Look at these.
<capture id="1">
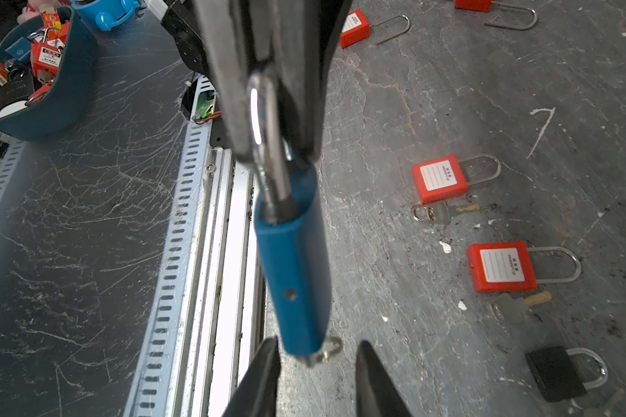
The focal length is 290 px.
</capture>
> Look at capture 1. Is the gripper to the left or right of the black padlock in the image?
left
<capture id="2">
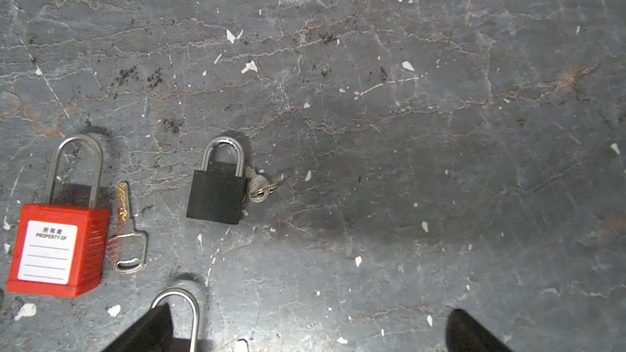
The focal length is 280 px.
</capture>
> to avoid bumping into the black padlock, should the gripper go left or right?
right
